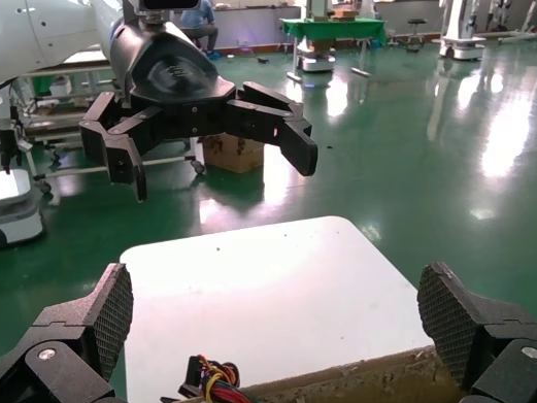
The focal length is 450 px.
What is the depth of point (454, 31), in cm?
641.5
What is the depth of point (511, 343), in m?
0.101
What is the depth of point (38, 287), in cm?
211.1
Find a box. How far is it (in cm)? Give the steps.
Pixel: (232, 154)
Edge pixels: (203, 146), (263, 161)
Size in pixels = √((263 − 203)² + (161 − 146)²) = 62 px
Real size ≈ 48.2 cm
Distance from the camera = focal length × real size ÷ size in pixels = 450 × 48.2 ÷ 62 = 349.8 cm
